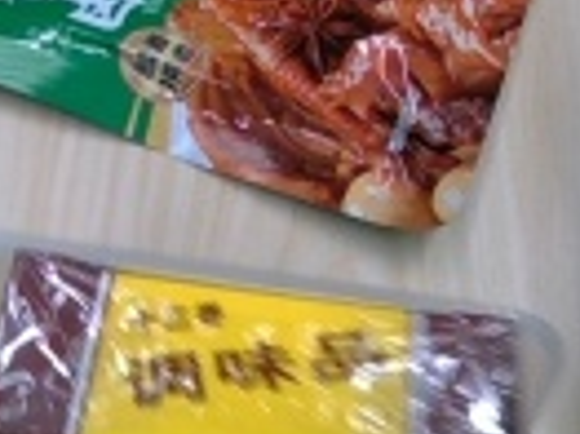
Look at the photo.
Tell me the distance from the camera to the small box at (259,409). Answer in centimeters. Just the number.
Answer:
10.1
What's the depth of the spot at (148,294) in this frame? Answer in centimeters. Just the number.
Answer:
10.5
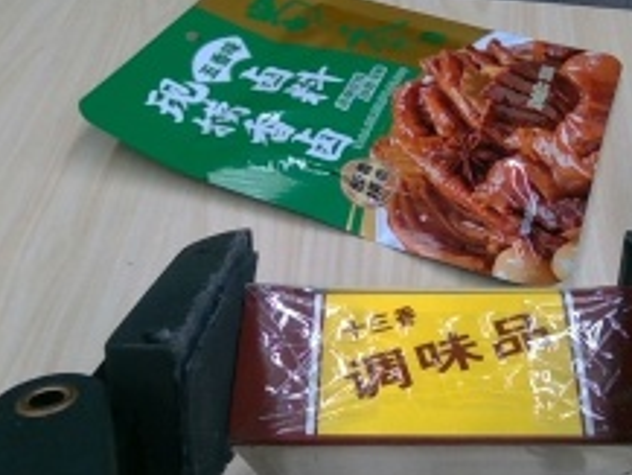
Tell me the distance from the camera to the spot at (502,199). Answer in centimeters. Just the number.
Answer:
26.4
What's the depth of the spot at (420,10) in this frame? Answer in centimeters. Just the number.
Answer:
36.6
